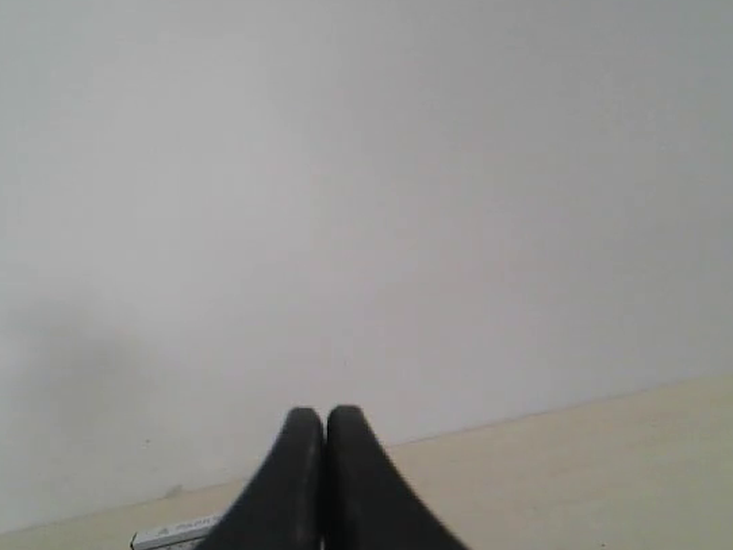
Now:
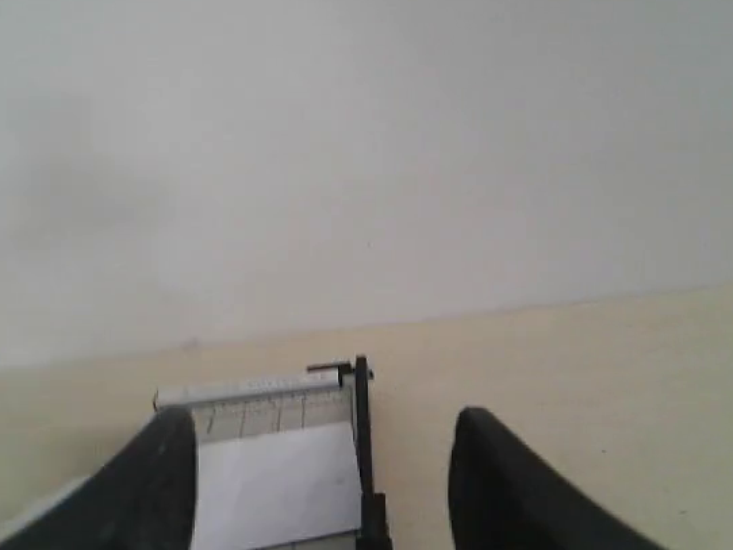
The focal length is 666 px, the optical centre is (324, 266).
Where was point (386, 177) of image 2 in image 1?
[355, 296]
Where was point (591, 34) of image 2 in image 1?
[523, 152]
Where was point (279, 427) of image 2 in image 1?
out of view
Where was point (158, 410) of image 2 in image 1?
[135, 546]
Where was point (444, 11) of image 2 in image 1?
[390, 142]
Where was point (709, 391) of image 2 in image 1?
[699, 474]
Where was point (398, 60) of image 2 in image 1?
[354, 187]
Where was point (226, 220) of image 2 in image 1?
[205, 352]
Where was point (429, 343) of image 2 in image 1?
[416, 461]
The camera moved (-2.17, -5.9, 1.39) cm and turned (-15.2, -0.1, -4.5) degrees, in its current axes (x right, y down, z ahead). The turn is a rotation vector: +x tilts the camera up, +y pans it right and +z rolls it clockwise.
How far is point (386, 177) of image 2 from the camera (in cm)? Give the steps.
Same point in image 1: (355, 296)
Lens distortion: small
With the camera's turn undone = (355, 296) rotated by (15.2, 0.1, 4.5) degrees = (361, 120)
Shift in y = 120 - 177 = -57 px
Pixels from centre = 120 - 266 = -146 px
Depth = (focal length * move down - pixels from centre * move ahead) / shift = (666 * (-5.9) - (-146) * 1.39) / (-57) = (-3929.4 - (-202.94)) / (-57) = -3726.46 / (-57) = 65.4 cm
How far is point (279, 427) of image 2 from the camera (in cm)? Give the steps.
Same point in image 1: out of view, so can't triangulate
Estimated depth ~ 53.7 cm
